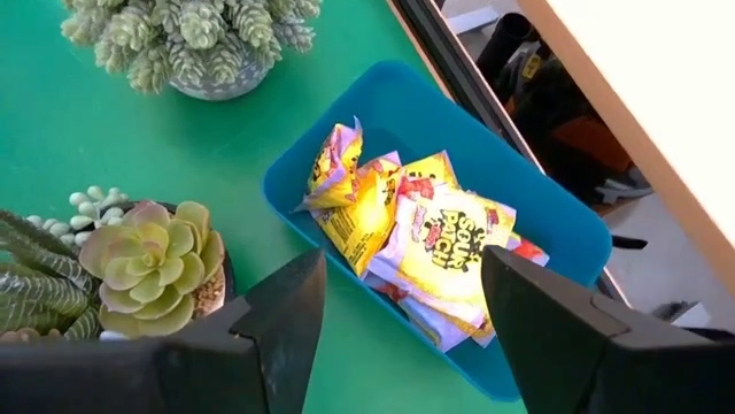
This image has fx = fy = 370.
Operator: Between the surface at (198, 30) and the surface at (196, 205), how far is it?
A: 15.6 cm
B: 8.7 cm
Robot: B
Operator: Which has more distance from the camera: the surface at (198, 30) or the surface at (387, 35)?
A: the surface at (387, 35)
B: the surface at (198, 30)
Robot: A
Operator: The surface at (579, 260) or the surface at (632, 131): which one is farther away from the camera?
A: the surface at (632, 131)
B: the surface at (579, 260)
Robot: A
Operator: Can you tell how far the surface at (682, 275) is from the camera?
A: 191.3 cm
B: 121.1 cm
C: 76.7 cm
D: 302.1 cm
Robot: B
